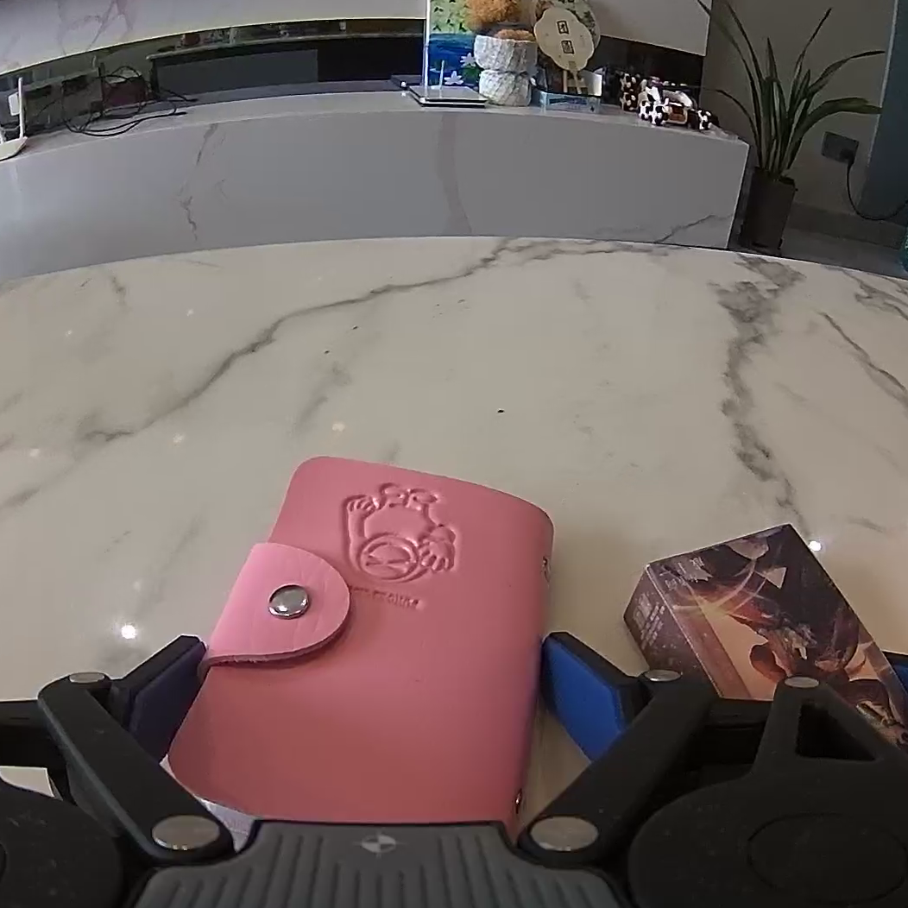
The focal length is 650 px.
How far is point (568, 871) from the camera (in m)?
0.06
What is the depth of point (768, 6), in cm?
110.8
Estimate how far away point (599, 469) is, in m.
0.21
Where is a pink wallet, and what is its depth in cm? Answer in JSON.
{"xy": [375, 646], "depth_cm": 13.9}
